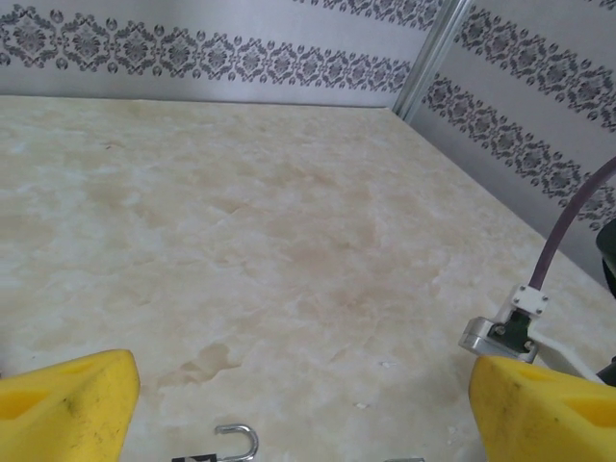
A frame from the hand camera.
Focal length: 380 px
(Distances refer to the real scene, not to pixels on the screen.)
How far is it from pixel <101, 81> over to pixel <576, 438>?
608 mm
If I'm looking through this camera, how far away is pixel <458, 240>?
540 mm
Estimate how far from the lens pixel <440, 304> is.
429 mm
How far does pixel <526, 338> sit from pixel <241, 38>?
554 mm
Compute the norm of the vector from pixel <458, 240> to pixel <440, 304>.
148 mm
